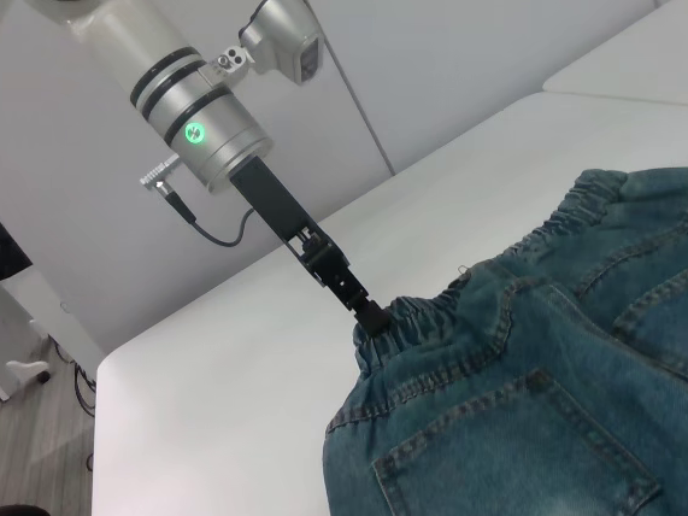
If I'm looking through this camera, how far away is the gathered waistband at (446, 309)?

It's roughly 51.2 centimeters from the lens.

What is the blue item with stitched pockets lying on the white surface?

a pair of denim pants

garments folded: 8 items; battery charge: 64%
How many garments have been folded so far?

8 items

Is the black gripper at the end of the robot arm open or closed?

The gripper is closed.

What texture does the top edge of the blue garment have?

gathered and wrinkled

